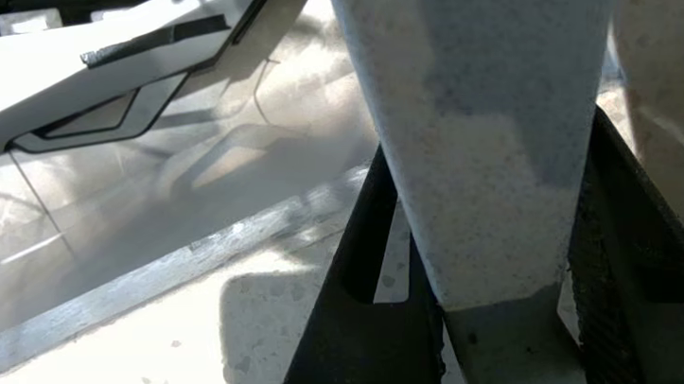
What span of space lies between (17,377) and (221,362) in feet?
0.14

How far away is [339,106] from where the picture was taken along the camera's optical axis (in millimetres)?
864

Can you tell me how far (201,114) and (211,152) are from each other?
2.07 inches

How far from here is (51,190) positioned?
2.801 feet

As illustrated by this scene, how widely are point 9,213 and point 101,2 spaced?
0.35 m

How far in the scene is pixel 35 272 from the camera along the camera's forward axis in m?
0.87

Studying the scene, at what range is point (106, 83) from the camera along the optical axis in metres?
0.66

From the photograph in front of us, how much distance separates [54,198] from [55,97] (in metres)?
0.24

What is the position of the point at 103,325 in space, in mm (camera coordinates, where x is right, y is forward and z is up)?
(-48, 138, -27)

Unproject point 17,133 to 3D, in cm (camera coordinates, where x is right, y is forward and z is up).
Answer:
(-33.0, 68.2, 6.3)

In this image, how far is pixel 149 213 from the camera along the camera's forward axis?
0.87 metres

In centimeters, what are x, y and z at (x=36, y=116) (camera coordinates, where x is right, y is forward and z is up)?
(-30.7, 67.0, 7.9)

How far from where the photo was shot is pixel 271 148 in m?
0.87

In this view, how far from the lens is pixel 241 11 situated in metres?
0.63

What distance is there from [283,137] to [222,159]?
0.281 ft

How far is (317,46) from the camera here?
85.1cm

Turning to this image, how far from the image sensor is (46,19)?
0.65 meters
